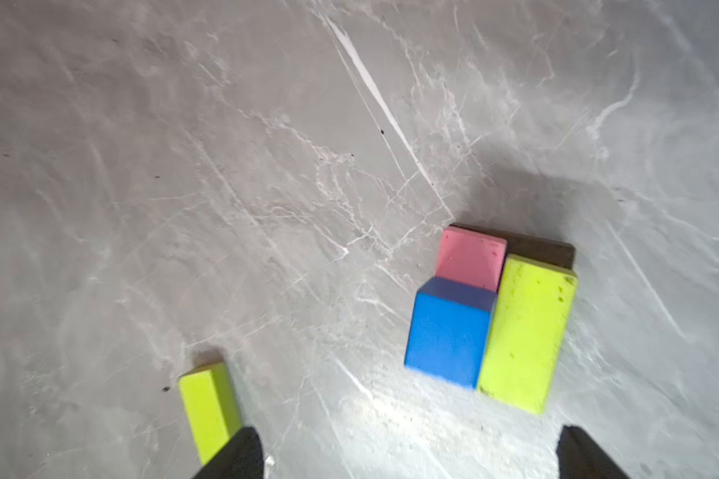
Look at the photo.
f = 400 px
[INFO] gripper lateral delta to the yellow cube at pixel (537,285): Right 2.2 inches.
